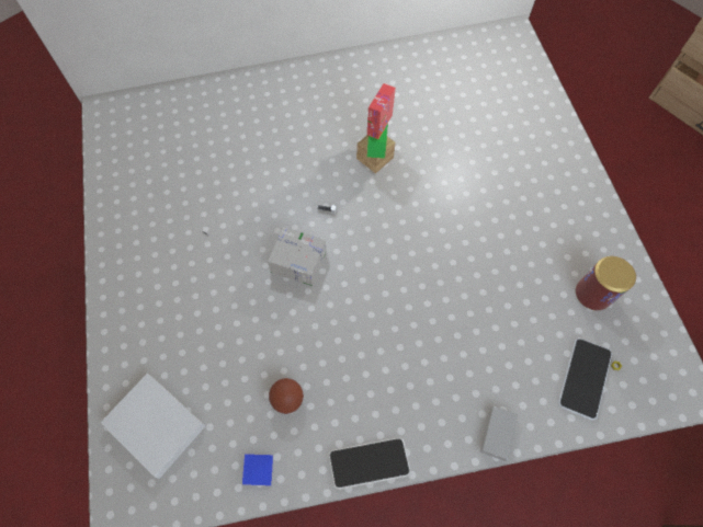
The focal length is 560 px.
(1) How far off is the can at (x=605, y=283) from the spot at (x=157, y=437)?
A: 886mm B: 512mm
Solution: A
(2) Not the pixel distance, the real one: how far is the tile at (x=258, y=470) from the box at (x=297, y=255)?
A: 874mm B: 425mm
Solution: B
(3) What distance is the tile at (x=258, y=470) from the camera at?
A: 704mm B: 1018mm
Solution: B
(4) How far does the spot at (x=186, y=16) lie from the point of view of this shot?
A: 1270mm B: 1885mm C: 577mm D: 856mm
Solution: A
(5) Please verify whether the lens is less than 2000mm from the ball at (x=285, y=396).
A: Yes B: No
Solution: A
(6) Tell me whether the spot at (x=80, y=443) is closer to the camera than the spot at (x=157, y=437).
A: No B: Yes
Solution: A
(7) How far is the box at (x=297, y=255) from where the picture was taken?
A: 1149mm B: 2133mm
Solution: A
